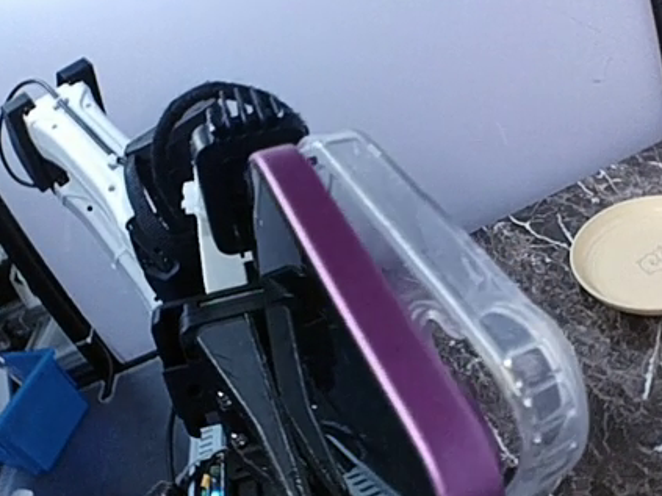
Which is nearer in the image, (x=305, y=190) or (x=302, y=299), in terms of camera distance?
(x=305, y=190)

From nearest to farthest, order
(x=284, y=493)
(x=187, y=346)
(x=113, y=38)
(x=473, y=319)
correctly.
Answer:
1. (x=473, y=319)
2. (x=284, y=493)
3. (x=187, y=346)
4. (x=113, y=38)

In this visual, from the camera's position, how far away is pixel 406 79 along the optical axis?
67.1cm

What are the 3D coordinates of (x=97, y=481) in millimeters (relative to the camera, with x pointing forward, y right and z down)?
(590, -294, 293)

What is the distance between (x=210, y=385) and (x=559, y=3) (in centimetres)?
71.2

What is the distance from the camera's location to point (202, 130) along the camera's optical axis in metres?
0.166

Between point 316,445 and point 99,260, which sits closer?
point 316,445

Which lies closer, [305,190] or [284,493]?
[305,190]

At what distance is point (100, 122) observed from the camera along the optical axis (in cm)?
39.9

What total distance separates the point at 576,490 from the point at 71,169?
0.480 m

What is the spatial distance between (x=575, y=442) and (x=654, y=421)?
421 mm

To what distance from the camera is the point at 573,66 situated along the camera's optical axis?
2.294 feet

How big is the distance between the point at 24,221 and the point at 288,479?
2.218 feet

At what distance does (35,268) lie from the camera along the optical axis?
2.257 feet

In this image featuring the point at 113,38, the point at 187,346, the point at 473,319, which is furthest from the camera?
the point at 113,38

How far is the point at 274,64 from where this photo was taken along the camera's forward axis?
638mm

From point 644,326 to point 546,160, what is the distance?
1.154 feet

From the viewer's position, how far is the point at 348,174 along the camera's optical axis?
0.084 meters

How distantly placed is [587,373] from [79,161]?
0.477 metres

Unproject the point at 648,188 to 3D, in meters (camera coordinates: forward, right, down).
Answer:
(0.634, 0.427, -0.079)

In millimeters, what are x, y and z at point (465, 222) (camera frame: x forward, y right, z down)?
(765, 196, -36)

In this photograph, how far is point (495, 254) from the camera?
664 millimetres

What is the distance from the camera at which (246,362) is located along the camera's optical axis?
7.04 inches
